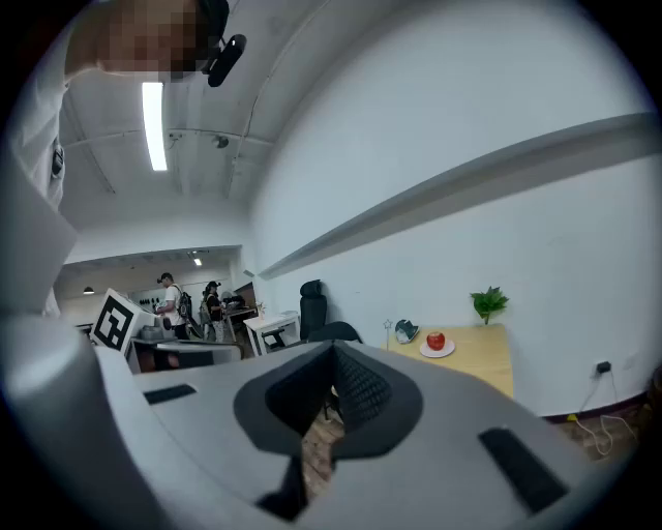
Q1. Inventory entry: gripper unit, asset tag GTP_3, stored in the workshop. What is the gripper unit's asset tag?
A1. GTP_3

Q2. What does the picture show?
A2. A fisheye view from a gripper in a white-walled room, with a wooden table holding a red apple on a plate and a green plant, and people standing in the background.

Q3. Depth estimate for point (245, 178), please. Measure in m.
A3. ~2.52 m

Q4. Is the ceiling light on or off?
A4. On

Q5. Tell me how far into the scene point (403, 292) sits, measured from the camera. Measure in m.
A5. ~0.93 m

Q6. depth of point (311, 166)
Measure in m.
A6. ~1.27 m

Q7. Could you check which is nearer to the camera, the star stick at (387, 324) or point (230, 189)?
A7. The star stick at (387, 324)

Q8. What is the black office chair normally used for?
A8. It is used for sitting on, usually at a desk.

